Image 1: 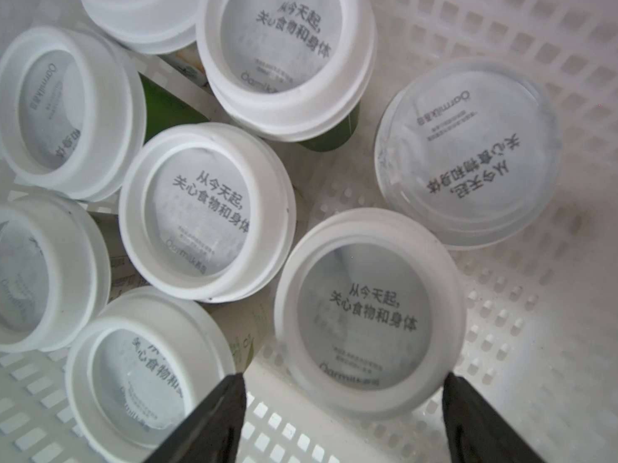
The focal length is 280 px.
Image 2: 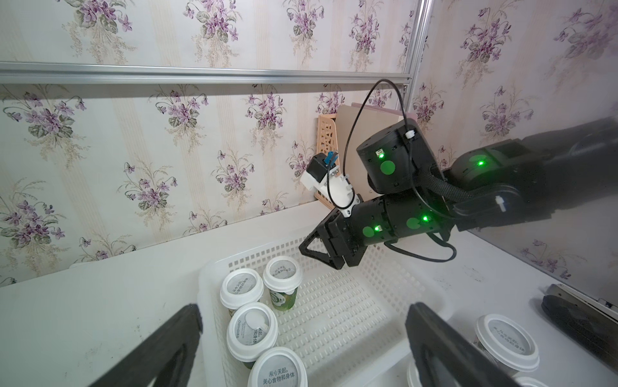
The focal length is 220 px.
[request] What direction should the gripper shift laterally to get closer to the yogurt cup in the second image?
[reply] left
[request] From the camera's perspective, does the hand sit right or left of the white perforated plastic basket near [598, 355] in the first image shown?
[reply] left
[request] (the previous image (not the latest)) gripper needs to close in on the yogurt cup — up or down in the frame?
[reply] up
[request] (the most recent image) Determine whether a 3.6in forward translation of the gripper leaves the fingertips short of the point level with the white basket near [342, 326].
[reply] yes
